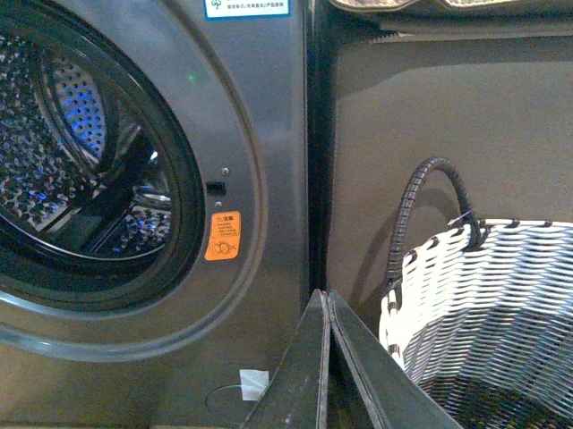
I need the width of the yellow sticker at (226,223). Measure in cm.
3.0 cm.
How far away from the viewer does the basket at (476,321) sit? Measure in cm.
41.5 cm.
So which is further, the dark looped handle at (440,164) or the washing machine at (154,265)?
The washing machine.
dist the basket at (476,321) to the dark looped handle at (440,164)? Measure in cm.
23.0 cm.
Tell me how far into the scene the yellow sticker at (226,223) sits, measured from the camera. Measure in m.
0.361 m.
